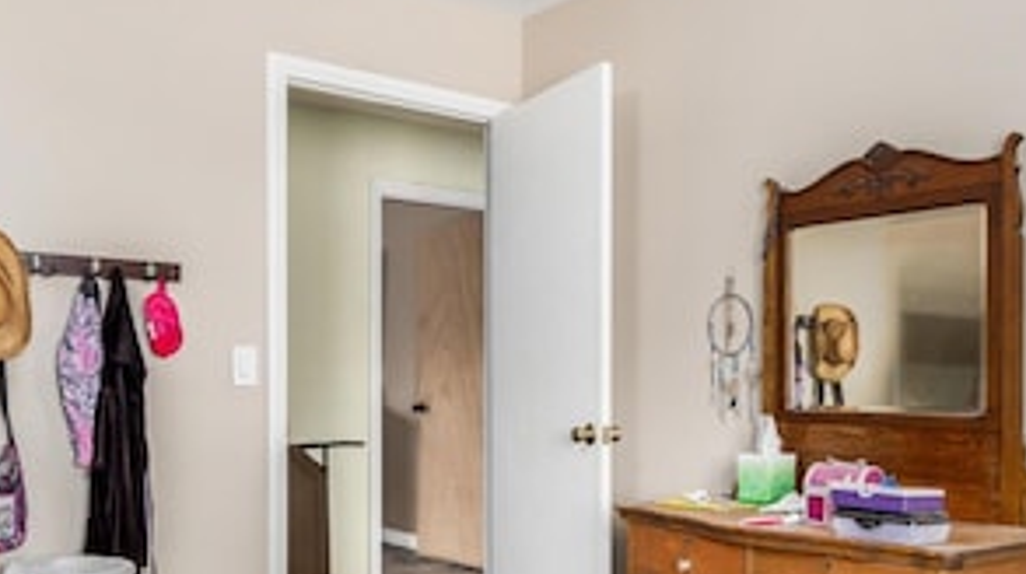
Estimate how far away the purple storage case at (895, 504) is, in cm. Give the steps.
Endpoints: (829, 497), (946, 505)
True size ≈ 25.4 cm
Size in the image = √((946 - 829)² + (505 - 497)²) = 117 px
Focal length ≈ 1070 px
Depth = focal length × true size / size in the image = 1070 × 25.4 / 117 = 232.3 cm
